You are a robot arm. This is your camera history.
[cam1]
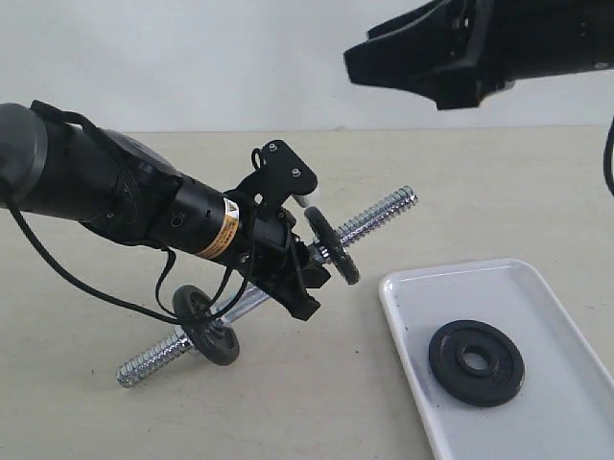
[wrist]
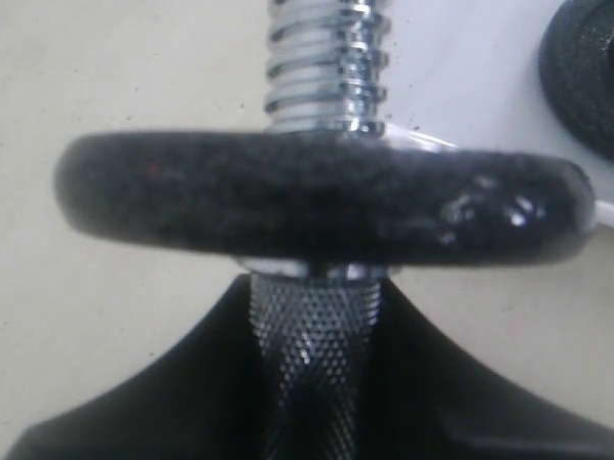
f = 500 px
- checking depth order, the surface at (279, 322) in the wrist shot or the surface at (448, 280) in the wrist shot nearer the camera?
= surface at (279, 322) in the wrist shot
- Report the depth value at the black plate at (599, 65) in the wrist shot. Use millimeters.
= 205
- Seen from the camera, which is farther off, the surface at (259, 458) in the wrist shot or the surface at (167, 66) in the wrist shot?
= surface at (167, 66) in the wrist shot
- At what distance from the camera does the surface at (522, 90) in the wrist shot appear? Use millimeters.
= 225
